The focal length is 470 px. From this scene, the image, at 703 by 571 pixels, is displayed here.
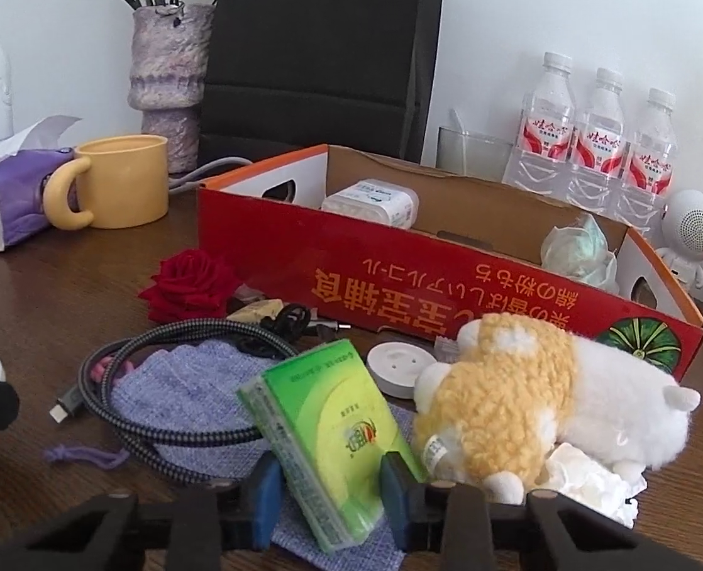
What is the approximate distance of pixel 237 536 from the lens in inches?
3.31

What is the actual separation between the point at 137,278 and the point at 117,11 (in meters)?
0.63

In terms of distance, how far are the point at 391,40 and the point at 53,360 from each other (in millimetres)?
413

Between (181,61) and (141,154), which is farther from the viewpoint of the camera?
(181,61)

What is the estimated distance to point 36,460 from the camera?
16.2 centimetres

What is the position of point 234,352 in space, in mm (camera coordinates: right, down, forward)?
(-59, 33, 230)

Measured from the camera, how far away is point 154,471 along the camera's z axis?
172 mm

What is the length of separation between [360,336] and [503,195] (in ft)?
0.82

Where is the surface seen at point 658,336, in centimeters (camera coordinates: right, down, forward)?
(17.5, 2.2, 22.4)

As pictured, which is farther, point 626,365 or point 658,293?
point 658,293

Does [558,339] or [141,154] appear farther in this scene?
[141,154]

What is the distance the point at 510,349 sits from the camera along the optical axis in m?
0.19

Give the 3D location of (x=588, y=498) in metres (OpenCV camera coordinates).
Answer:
(0.091, 0.076, 0.146)

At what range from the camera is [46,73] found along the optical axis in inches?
29.24

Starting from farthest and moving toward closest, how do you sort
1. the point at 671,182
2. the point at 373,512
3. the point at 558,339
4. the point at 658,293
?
1. the point at 671,182
2. the point at 658,293
3. the point at 558,339
4. the point at 373,512

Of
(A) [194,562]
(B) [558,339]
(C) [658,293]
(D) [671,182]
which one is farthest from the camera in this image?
(D) [671,182]

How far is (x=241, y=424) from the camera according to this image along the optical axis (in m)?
0.19

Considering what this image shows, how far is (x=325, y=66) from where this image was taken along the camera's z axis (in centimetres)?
47.0

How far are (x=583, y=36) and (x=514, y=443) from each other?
0.51 m

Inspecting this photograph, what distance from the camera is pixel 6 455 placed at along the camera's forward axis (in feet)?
0.52

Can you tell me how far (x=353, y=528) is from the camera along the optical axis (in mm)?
124

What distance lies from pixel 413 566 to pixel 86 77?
36.03 inches

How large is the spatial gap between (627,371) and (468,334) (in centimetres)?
7.7
